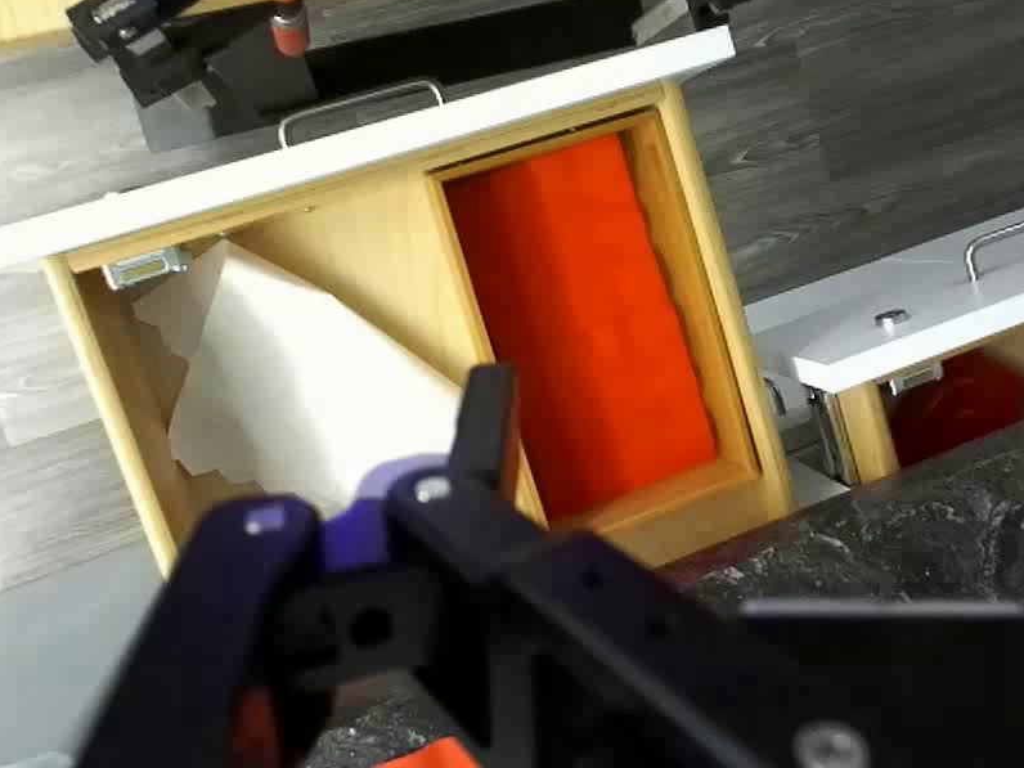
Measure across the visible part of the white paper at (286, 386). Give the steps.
Real span ≈ 13.5 cm
Edges: (234, 480), (335, 299)
Span in pixels = sqrt((335 - 234)^2 + (480 - 299)^2) = 207 px
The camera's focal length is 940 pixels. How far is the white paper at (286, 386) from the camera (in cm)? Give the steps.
Distance from the camera = focal length * real span / span in pixels = 940 * 13.5 / 207 = 61.3 cm
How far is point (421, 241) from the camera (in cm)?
62.1
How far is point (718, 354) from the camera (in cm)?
64.2
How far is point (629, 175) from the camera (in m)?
0.66
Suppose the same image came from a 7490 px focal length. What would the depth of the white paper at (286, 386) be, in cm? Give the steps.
Distance from the camera = focal length * real span / span in pixels = 7490 * 13.5 / 207 = 488.5 cm
